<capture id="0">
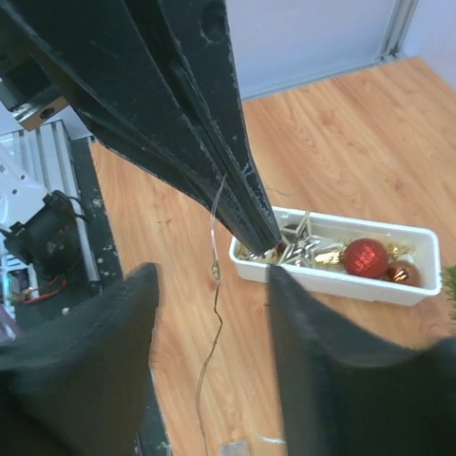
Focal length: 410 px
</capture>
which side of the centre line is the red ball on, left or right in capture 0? right
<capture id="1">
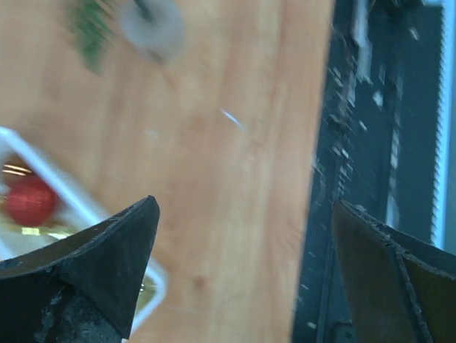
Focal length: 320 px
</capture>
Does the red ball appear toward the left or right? left
